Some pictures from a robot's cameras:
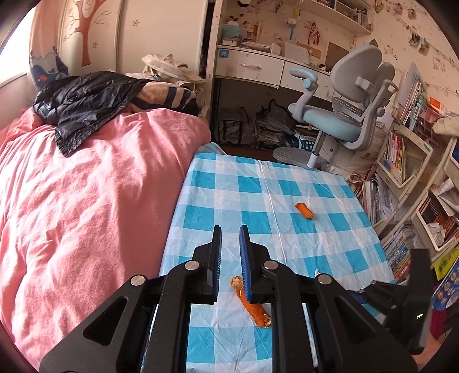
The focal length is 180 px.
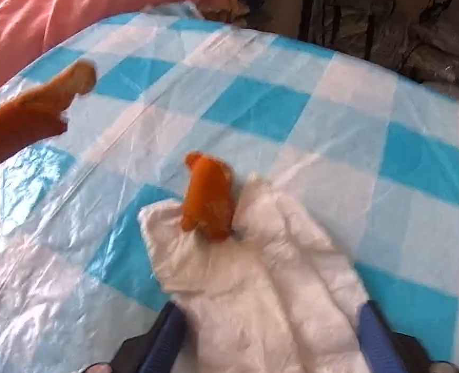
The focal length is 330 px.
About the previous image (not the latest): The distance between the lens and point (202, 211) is 34.0 cm.
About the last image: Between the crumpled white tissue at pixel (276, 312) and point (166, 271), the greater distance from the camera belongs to point (166, 271).
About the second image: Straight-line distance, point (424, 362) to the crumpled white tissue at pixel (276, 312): 5.4 cm.
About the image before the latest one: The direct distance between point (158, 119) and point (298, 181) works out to 45.5 cm.
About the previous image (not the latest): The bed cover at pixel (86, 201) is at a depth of 24.0 cm.
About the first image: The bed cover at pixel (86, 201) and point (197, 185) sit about 24.2 cm from each other.
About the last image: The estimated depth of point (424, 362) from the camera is 6.6 cm.
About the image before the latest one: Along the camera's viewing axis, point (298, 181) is 46.4 cm out.
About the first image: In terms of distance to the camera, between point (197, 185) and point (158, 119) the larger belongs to point (158, 119).
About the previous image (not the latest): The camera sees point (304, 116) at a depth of 73.2 cm.
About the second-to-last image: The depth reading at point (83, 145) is 34.8 cm.
